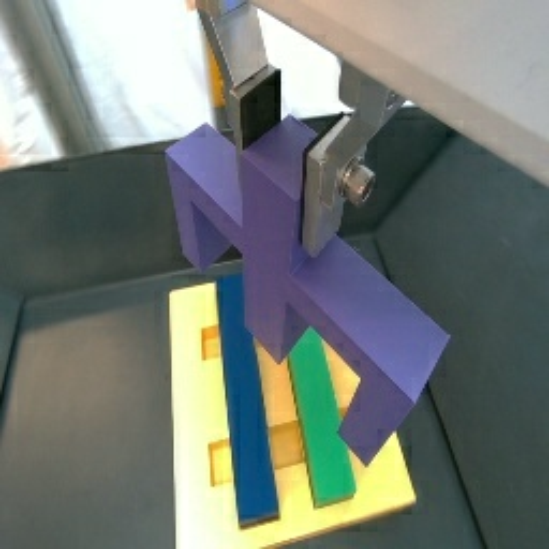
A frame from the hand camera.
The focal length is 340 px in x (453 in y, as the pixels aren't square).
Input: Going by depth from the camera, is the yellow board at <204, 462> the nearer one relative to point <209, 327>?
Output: Yes.
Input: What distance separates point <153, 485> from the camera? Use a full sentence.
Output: Looking through the camera, point <153, 485> is about 37.8cm away.
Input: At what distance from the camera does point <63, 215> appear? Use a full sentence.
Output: Point <63, 215> is at a depth of 41.3cm.
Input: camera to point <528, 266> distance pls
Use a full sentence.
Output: The scene depth at point <528, 266> is 36.2cm.
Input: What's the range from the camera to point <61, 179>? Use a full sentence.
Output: Point <61, 179> lies at roughly 38.7cm from the camera.
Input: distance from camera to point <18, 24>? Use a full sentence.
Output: From the lens, point <18, 24> is about 35.2cm away.
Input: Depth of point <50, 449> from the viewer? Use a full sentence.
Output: Seen from the camera, point <50, 449> lies at a depth of 39.5cm.
